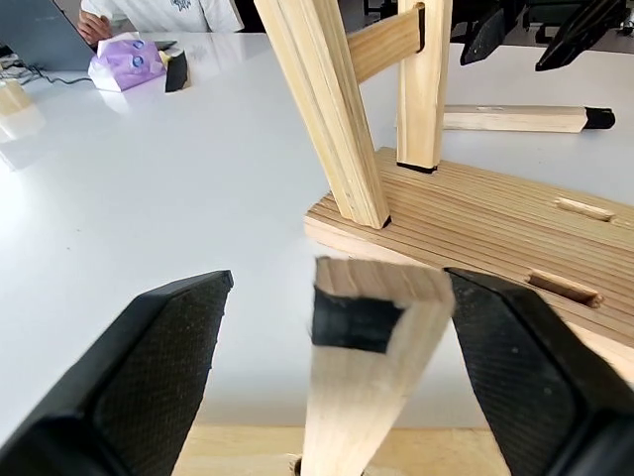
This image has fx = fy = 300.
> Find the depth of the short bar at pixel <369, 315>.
about 0.069 m
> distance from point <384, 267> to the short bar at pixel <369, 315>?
about 0.015 m
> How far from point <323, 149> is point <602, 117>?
about 0.344 m
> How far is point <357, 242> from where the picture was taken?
about 0.236 m
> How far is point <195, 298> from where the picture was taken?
about 0.078 m
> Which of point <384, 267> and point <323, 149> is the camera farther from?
point <323, 149>
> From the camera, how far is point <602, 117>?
about 0.328 m
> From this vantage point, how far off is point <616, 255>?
about 0.198 m
